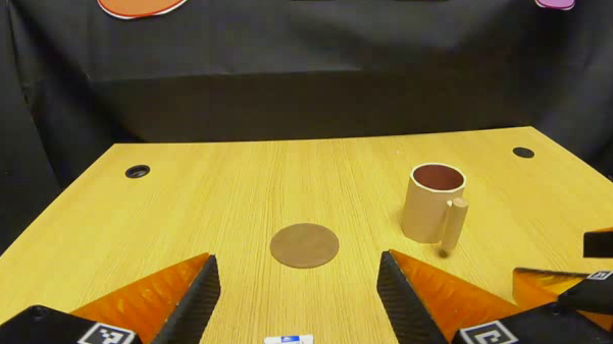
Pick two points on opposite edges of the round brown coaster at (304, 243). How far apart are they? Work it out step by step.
Real size: about 8.4 cm
Opposite edges: (270, 245), (338, 245)
Size in the image = 338 - 270 = 68 px
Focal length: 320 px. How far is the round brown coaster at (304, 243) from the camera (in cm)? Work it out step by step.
Depth = focal length * real size / size in the image = 320 * 8.4 / 68 = 39.5 cm
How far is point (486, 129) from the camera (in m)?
0.706
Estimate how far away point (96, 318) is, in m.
0.075
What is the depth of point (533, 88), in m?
0.665
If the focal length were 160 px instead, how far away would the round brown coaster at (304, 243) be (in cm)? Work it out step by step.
Depth = focal length * real size / size in the image = 160 * 8.4 / 68 = 19.8 cm
